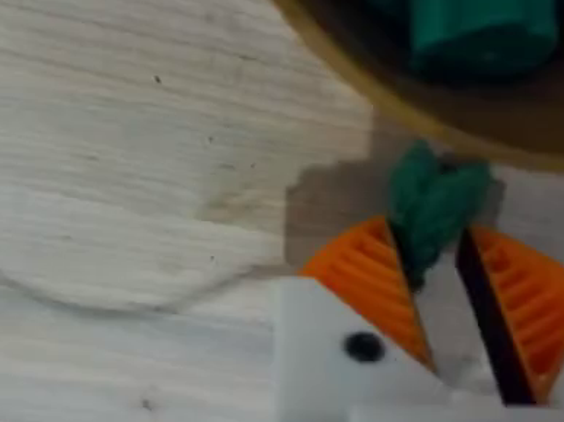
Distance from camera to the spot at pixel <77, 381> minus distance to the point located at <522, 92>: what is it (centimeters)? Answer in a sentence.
The spot at pixel <77, 381> sits 14.2 cm further back.
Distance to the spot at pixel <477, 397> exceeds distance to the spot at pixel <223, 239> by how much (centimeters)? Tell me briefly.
Just about 3.6 cm.
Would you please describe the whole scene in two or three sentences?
A white gripper with two orange, ribbed fingers reaches in from the bottom right, with a green, lumpy object between the fingers. At the top right is part of a round container with a yellowish-brown rim, holding something green. The surface below is pale with a wood-like grain, and it has a few dark specks and a faint curved line on the left.
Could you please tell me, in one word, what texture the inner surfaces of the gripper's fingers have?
Ridged
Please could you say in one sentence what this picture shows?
It shows a gripper with orange fingers around a green, lumpy object on a pale surface, next to a round container with something green inside.
